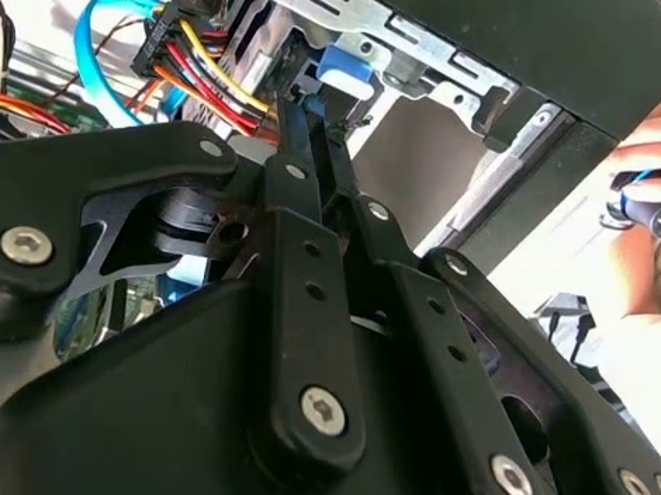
the blue bracket seen at (352, 73) length	1.7 cm.
width of the blue bracket seen at (352, 73)	1.1 cm.
the blue bracket seen at (352, 73) distance from viewpoint	16.1 cm.
